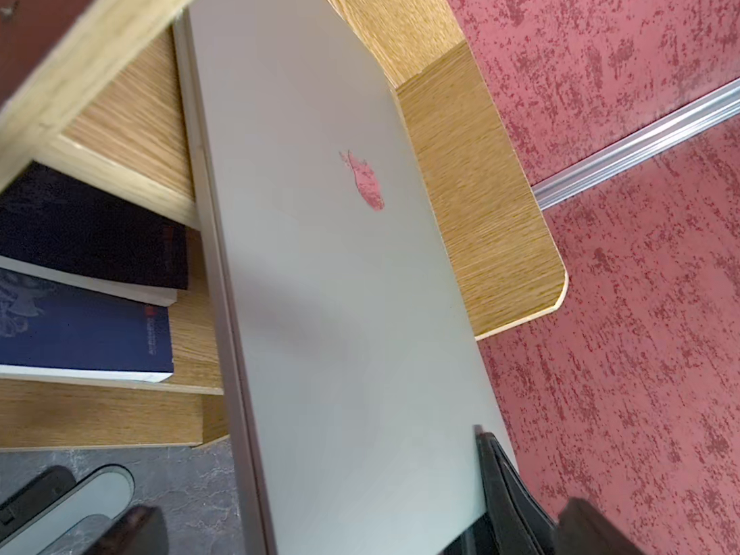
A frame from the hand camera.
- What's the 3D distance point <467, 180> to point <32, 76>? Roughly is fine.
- about 332 millimetres
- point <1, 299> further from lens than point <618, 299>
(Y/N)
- N
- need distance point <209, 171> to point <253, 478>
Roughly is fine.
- about 81 millimetres
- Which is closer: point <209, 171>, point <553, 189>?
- point <209, 171>
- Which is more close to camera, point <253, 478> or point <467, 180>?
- point <253, 478>
